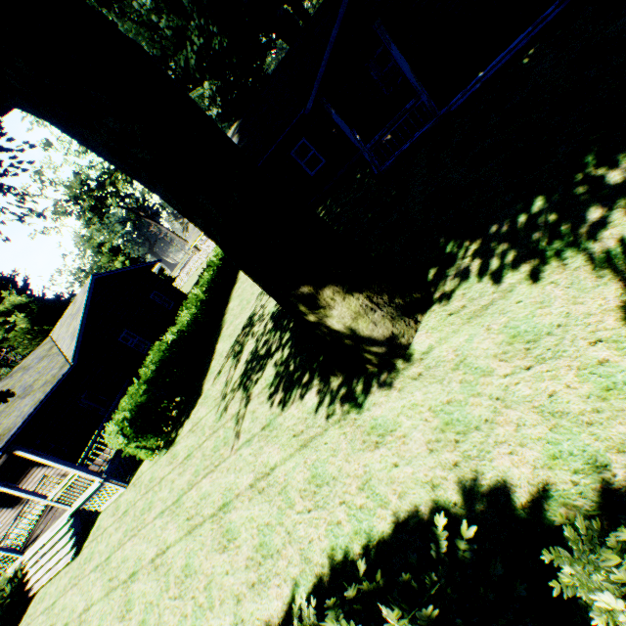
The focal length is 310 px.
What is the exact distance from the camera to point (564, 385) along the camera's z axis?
3555mm

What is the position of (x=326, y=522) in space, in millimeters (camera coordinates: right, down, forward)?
(204, 3244, 4840)

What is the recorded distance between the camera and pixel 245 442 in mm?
8000

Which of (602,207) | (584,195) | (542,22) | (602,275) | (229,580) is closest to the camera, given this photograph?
(602,275)

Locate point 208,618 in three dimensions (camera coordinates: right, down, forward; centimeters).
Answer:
(-182, 534, 547)

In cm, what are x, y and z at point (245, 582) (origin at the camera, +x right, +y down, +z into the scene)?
(-114, 459, 533)

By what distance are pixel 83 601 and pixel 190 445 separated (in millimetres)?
5374

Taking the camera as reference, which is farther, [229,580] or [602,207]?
[229,580]

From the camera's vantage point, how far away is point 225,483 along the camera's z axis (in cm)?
759

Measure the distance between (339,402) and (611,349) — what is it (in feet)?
13.6

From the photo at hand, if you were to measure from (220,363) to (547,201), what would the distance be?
12.0 m

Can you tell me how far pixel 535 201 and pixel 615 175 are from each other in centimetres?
104

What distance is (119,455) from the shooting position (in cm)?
1348

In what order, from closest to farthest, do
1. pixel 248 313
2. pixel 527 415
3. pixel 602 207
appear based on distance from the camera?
pixel 527 415, pixel 602 207, pixel 248 313

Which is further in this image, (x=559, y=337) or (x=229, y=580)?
(x=229, y=580)

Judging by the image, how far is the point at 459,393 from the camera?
4453 millimetres

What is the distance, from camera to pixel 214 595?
5.70m

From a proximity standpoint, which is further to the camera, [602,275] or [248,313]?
[248,313]

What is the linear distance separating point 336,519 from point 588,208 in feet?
19.6

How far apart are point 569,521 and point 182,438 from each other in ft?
37.8

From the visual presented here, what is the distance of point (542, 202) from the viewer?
5.36 metres

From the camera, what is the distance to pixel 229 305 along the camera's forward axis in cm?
1845

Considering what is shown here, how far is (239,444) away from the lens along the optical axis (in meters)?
8.20
